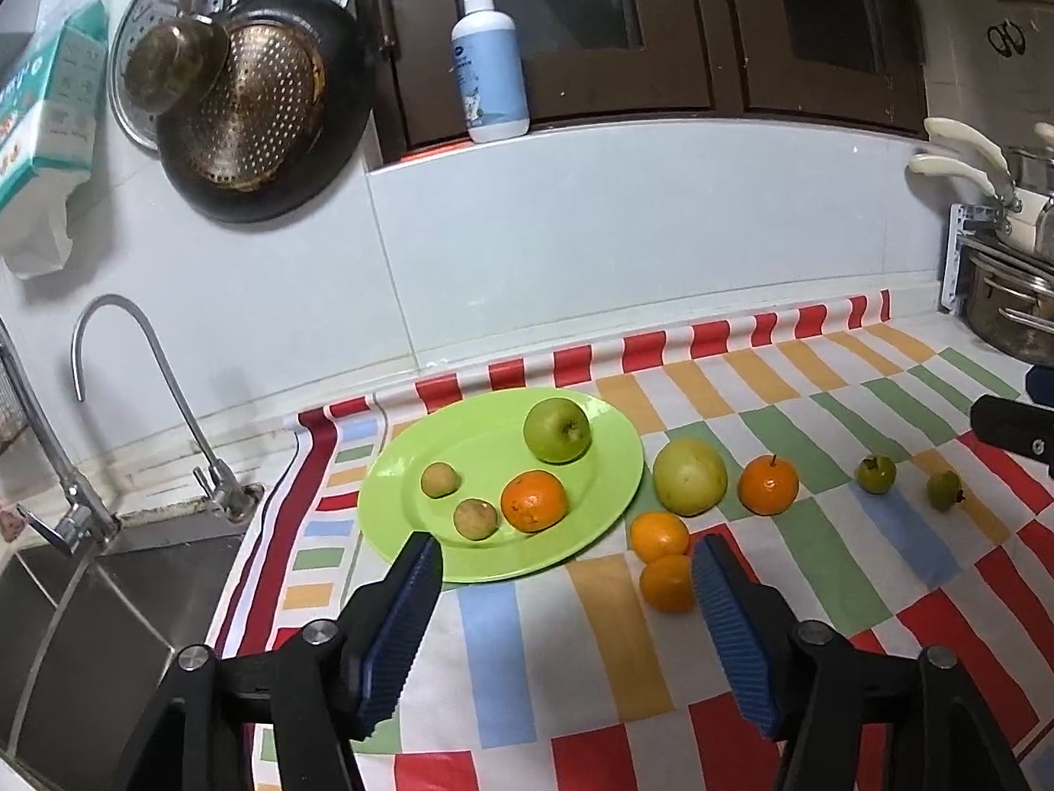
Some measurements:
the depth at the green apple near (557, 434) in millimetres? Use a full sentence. The distance from the camera to the green apple near (557, 434) comes out to 340 mm.
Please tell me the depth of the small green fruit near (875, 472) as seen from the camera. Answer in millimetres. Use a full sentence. The depth of the small green fruit near (875, 472) is 272 mm.
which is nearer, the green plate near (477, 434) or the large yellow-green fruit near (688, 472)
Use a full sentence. Of the green plate near (477, 434) and the large yellow-green fruit near (688, 472), the camera is closer to the large yellow-green fruit.
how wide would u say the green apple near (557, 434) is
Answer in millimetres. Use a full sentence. Side to side, the width of the green apple near (557, 434) is about 50 mm.
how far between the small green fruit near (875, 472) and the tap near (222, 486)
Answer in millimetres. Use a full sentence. The straight-line distance between the small green fruit near (875, 472) and the tap near (222, 486) is 562 mm.
